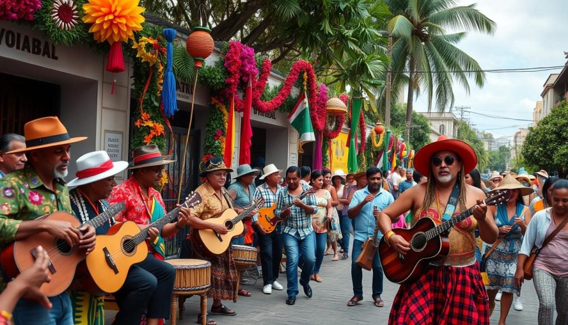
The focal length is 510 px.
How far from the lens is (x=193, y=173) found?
34.9ft

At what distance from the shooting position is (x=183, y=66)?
861cm

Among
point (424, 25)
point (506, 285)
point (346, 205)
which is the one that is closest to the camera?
point (506, 285)

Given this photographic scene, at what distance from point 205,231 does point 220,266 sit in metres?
0.63

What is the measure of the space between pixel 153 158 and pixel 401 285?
2.63 m

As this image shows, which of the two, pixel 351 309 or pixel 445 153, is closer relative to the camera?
pixel 445 153

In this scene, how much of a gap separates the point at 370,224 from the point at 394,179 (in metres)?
11.2

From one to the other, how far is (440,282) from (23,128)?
237 inches

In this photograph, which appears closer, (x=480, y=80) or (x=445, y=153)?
(x=445, y=153)

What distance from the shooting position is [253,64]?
32.5 feet

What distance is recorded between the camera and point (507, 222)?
6488 millimetres

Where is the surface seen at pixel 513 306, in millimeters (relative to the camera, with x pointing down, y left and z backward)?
(2149, -3440, -7672)

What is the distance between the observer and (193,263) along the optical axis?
226 inches

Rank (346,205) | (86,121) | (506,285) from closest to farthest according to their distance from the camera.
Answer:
1. (506,285)
2. (86,121)
3. (346,205)

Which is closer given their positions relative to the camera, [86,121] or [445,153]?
[445,153]

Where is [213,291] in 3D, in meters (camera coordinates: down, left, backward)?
(1.61, 0.88, -6.41)

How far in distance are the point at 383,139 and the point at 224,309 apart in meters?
17.5

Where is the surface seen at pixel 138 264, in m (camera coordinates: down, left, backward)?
(0.93, 1.33, -4.70)

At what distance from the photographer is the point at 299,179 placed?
27.0 ft

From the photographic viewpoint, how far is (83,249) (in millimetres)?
3438

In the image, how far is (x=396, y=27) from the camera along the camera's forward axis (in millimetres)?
25609

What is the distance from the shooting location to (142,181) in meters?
5.08

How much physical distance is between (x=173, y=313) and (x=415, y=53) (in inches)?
1012
